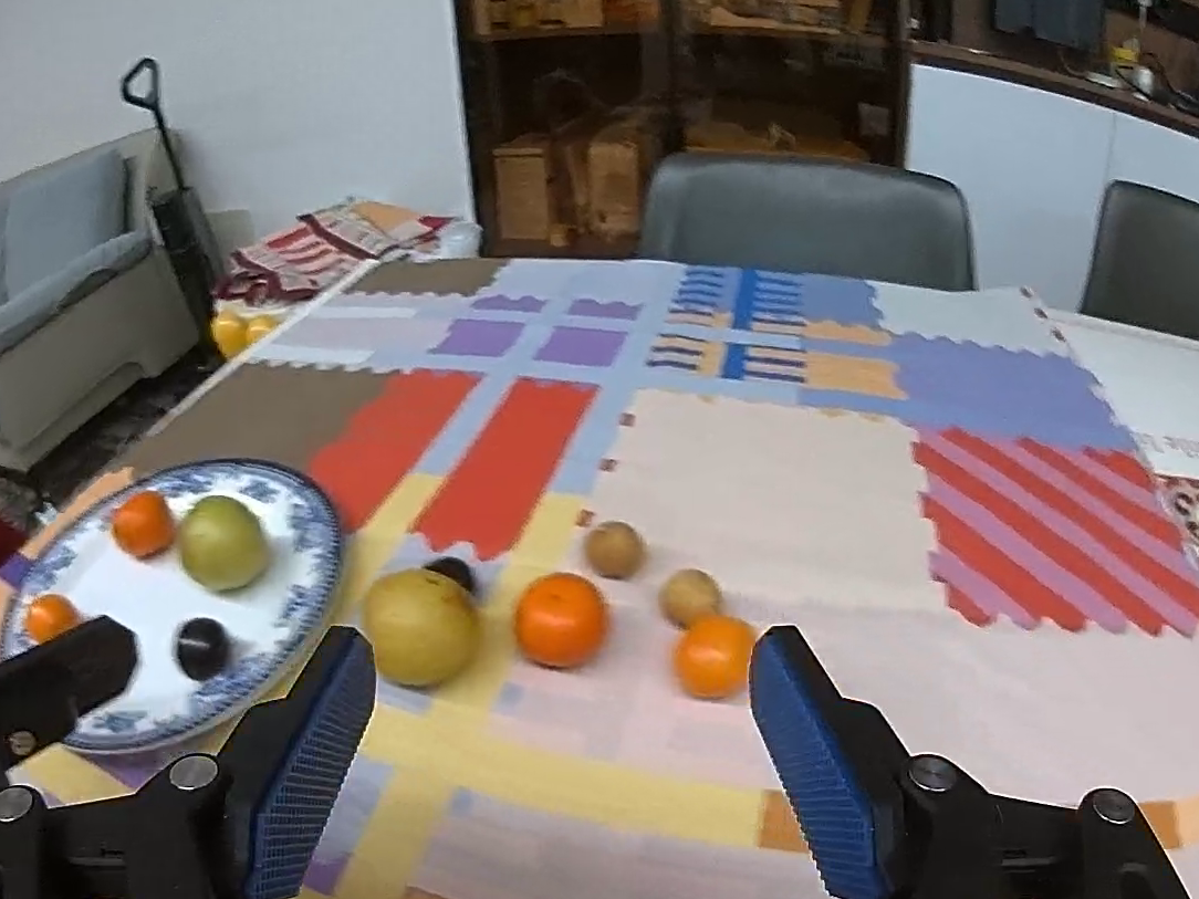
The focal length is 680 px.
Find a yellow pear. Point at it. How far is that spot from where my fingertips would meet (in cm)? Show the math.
Where the fingertips would meet: at (568, 640), depth ≈ 12.9 cm
Yellow pear: at (421, 627), depth ≈ 25.1 cm
Forward = object depth - fingertip depth = 25.1 - 12.9 = 12.2 cm
Right of the fingertips ≈ -5.5 cm
Down from the fingertips ≈ 3.0 cm
Distance = sqrt(forward^2 + right^2 + down^2) = sqrt(12.2^2 + (-5.5)^2 + 3.0^2) = 13.7 cm
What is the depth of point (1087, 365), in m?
0.460
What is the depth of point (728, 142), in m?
1.181
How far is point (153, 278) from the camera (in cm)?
178.0
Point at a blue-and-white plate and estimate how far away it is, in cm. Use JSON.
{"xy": [319, 563], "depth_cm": 32.1}
